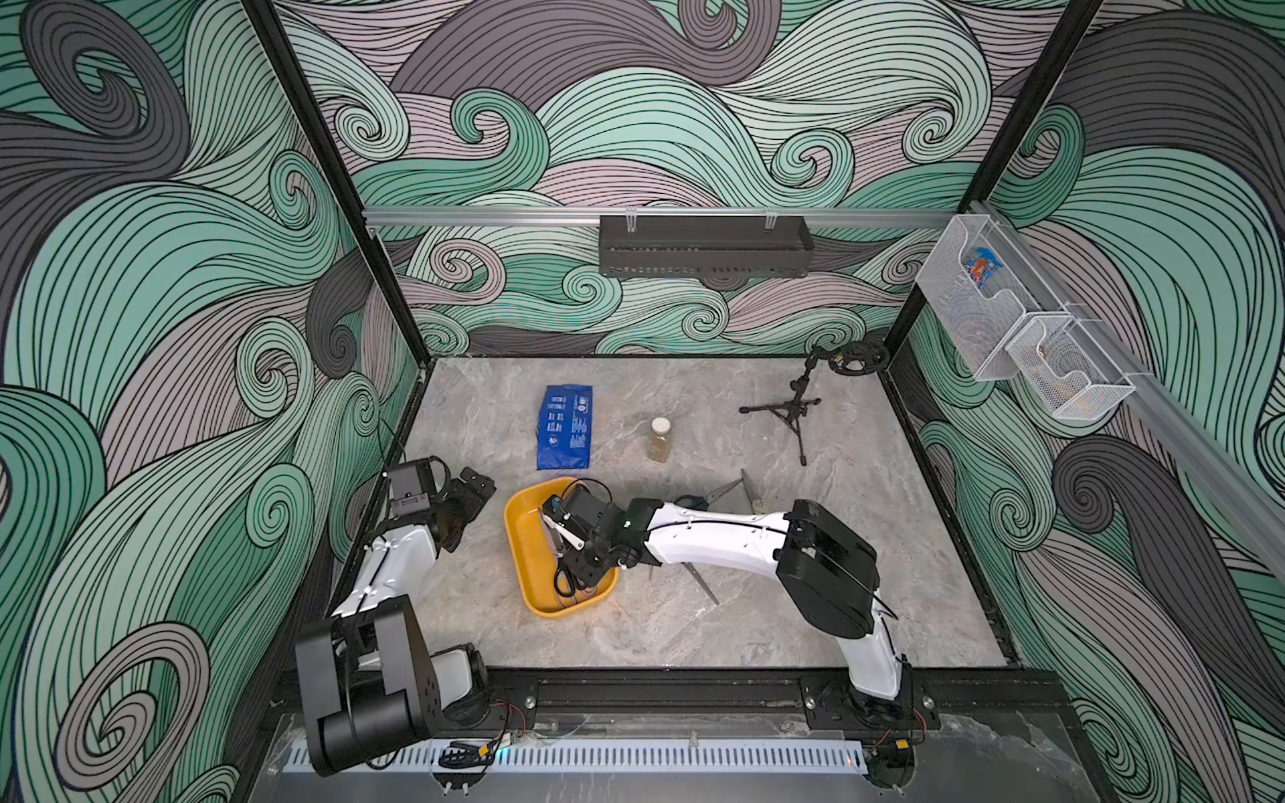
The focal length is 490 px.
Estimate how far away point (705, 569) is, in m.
0.889
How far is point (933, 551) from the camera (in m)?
0.910
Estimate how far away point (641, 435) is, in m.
1.083
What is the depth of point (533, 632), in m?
0.820
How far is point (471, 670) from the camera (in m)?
0.661
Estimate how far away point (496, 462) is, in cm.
104.0
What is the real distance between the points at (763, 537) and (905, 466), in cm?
68.1
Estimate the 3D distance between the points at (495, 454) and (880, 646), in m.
0.780
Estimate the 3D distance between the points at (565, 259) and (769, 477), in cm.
64.3
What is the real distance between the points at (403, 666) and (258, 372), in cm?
54.9
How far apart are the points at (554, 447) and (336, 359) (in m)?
0.447
